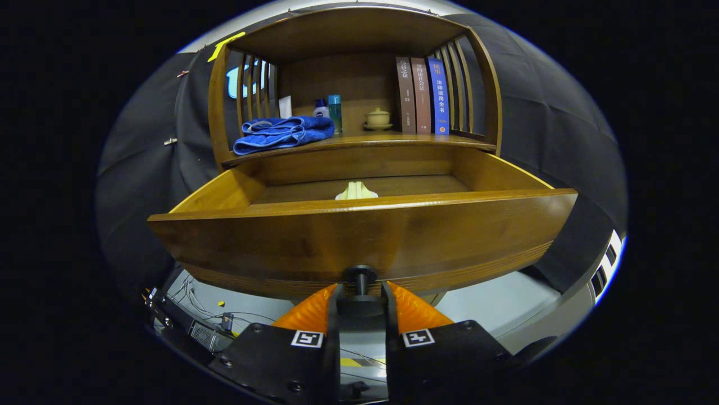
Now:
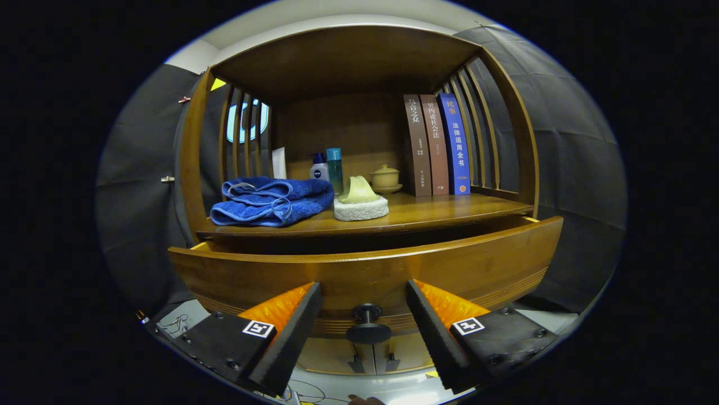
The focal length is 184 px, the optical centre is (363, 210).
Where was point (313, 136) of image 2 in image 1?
[315, 87]
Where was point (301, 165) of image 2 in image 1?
[304, 109]
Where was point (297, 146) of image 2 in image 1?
[300, 95]
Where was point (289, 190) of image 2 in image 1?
[301, 122]
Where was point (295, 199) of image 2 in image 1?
[305, 129]
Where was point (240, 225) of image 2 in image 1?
[260, 151]
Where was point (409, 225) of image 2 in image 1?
[389, 142]
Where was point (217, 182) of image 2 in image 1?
hidden
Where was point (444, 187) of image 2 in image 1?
[426, 127]
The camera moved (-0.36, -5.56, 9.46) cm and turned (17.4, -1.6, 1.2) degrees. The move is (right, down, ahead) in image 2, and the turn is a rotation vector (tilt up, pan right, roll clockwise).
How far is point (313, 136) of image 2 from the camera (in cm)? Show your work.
Match in image 1: (315, 87)
Lens distortion: too large to triangulate
Depth ≈ 50.2 cm
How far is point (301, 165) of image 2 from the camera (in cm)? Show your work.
Match in image 1: (304, 109)
Lens distortion: too large to triangulate
Depth ≈ 52.2 cm
